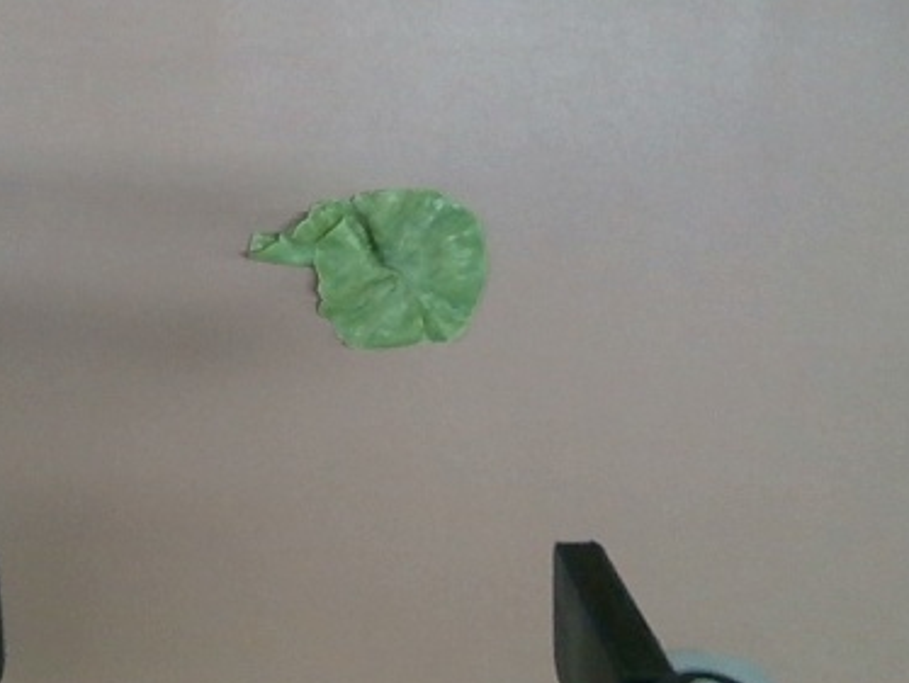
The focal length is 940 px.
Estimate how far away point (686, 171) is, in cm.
58.4
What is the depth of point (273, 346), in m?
0.604
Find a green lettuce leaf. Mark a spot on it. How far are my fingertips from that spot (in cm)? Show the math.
Where the fingertips would meet: at (279, 557), depth ≈ 16.4 cm
Green lettuce leaf: at (397, 258), depth ≈ 59.4 cm
Forward = object depth − fingertip depth = 59.4 − 16.4 = 43.0 cm
Right of the fingertips ≈ 4.6 cm
Down from the fingertips ≈ -3.2 cm
Total distance = √(forward² + right² + down²) = √(43.0² + 4.6² + (-3.2)²) = 43.4 cm
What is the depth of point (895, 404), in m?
0.601
